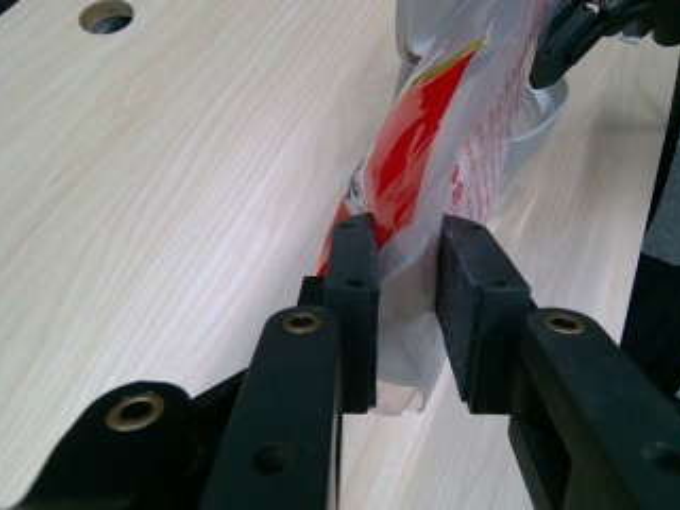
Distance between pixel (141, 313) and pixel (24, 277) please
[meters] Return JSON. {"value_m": 0.089}
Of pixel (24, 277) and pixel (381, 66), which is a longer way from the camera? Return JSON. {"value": "pixel (381, 66)"}
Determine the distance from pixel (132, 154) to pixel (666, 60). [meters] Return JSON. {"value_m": 0.500}
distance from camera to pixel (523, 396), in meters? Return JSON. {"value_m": 0.077}
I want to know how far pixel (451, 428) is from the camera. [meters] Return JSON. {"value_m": 0.285}
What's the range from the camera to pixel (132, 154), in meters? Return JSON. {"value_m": 0.381}
